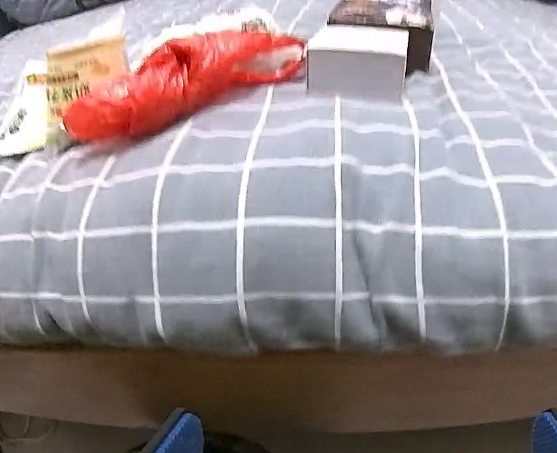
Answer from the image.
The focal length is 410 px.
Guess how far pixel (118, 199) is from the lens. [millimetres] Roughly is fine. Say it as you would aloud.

Two hundred twenty-six millimetres.

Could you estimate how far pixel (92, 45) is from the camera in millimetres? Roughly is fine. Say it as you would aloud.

Two hundred fifty-nine millimetres.

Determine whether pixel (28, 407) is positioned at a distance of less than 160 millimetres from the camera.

No.

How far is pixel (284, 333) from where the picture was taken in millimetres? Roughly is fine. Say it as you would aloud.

Two hundred ten millimetres.

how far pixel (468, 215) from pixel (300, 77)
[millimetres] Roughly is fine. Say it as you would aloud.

One hundred eighty-nine millimetres.

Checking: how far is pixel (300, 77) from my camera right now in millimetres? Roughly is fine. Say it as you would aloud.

Three hundred twenty-four millimetres.

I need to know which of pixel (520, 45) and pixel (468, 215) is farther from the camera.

Pixel (520, 45).

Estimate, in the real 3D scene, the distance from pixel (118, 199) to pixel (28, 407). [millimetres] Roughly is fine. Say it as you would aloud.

Three hundred forty-one millimetres.

